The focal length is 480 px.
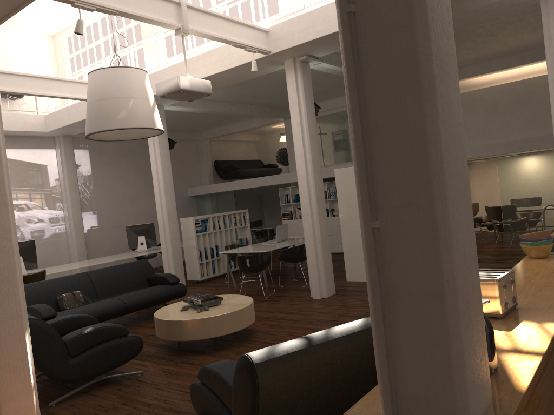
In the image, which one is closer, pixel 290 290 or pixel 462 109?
pixel 290 290

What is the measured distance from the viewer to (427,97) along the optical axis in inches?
77.1

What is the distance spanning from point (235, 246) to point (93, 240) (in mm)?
5998

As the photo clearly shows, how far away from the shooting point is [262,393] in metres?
3.36

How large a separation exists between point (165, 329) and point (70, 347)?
5.22ft

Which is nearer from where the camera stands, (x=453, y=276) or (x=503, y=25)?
(x=453, y=276)

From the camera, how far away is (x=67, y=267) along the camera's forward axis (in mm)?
13100

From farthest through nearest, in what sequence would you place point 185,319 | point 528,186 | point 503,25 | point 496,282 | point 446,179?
point 528,186 > point 503,25 > point 185,319 > point 496,282 > point 446,179

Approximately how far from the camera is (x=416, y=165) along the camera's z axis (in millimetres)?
1995

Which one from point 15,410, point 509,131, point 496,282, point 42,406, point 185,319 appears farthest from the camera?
point 509,131

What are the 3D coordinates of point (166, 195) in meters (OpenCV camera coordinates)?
(-2.97, -0.33, 12.86)

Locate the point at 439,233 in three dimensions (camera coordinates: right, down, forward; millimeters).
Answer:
(665, 108, 1970)

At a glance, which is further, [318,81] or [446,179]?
[318,81]

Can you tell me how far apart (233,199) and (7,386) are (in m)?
14.4

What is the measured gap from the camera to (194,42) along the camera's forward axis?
12176mm

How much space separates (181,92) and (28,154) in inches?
395

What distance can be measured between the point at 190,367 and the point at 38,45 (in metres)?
13.4

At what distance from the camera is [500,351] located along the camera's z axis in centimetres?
284

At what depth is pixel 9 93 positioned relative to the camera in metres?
10.1

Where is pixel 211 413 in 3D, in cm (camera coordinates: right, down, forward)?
(-56, 176, 410)

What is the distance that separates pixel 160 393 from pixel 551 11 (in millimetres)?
7567

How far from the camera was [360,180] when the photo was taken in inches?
85.0

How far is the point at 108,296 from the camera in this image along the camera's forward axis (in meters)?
9.94
